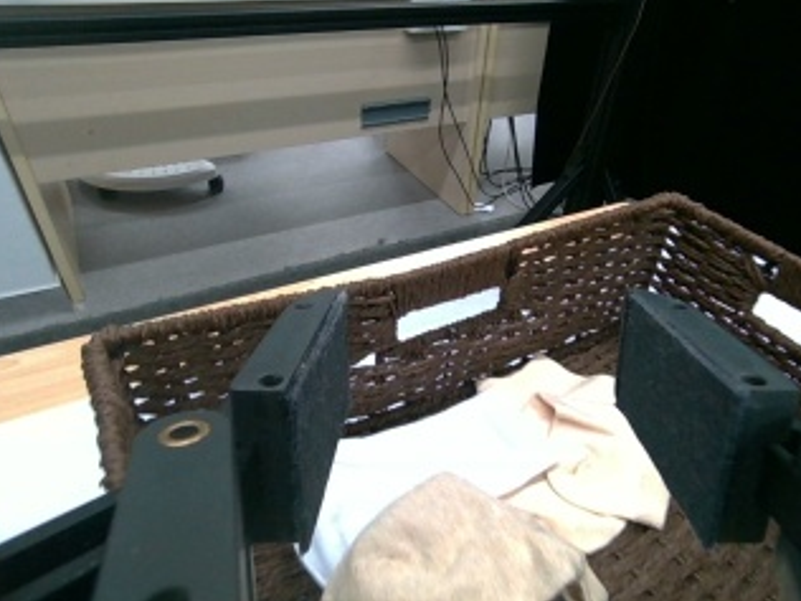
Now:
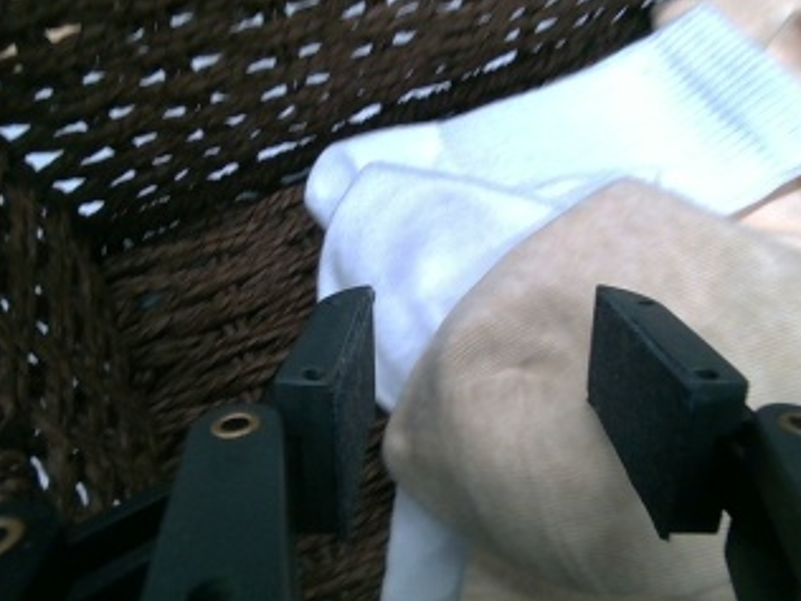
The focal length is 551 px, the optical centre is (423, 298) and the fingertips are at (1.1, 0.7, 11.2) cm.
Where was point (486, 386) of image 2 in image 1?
[372, 565]
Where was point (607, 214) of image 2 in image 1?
[433, 488]
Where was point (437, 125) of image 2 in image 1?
[359, 438]
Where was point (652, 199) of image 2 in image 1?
[454, 481]
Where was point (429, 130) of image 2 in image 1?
[355, 441]
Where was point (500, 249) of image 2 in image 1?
[385, 504]
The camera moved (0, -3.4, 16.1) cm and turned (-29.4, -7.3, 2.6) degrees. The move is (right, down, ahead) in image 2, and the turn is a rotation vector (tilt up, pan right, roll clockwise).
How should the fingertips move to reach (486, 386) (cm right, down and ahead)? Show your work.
In image 1: (372, 565)
Lens distortion: small
Without the rotation = (372, 565) rotated by (29.4, 7.3, -2.6) degrees = (450, 264)
Shift in y = 264 - 386 = -122 px
Pixels from centre = 264 - 298 = -34 px
Depth = (focal length * move down - pixels from centre * move ahead) / shift = (551 * (-3.4) - (-34) * 16.1) / (-122) = (-1873.4 - (-547.4)) / (-122) = -1326 / (-122) = 10.9 cm
Right of the camera = (x - centre x) * depth / focal length = (486 - 423) * 10.9 / 551 = 1.2 cm
Down from the camera = (y - centre y) * depth / focal length = (386 - 298) * 10.9 / 551 = 1.7 cm
From the fingertips = (right, down, depth) - fingertips = (1.2, 1.7, 10.9) - (1.1, 0.7, 11.2) = (0.1, 1.0, -0.3) cm
Between the fingers? yes
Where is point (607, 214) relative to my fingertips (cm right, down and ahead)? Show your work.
In image 1: (433, 488)
Lens distortion: small
Without the rotation = (433, 488) rotated by (29.4, 7.3, -2.6) degrees = (506, 195)
Shift in x = 506 - 607 = -101 px
Pixels from centre = 506 - 423 = 83 px
Depth = (focal length * move right - pixels from centre * move ahead) / shift = (551 * 0 - 83 * 16.1) / (-101) = (0 - 1336.3) / (-101) = -1336.3 / (-101) = 13.2 cm
Right of the camera = (x - centre x) * depth / focal length = (607 - 423) * 13.2 / 551 = 4.4 cm
Down from the camera = (y - centre y) * depth / focal length = (214 - 298) * 13.2 / 551 = -2.0 cm
From the fingertips = (right, down, depth) - fingertips = (4.4, -2.0, 13.2) - (1.1, 0.7, 11.2) = (3.3, -2.7, 2.0) cm
Between the fingers? no
